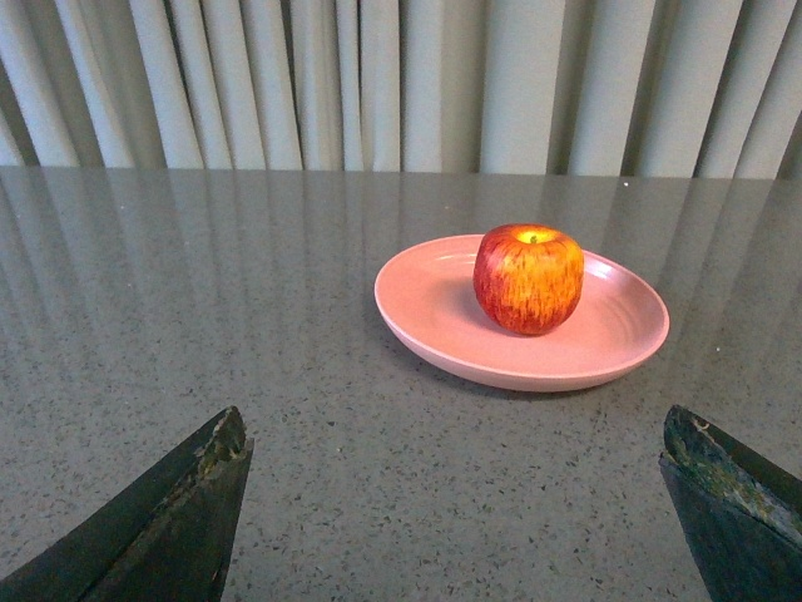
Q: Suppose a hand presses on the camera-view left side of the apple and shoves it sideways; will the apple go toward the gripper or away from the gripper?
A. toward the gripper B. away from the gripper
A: B.
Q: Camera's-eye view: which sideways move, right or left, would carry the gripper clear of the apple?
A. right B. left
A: B.
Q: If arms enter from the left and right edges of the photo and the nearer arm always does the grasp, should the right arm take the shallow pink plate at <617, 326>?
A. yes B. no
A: A.
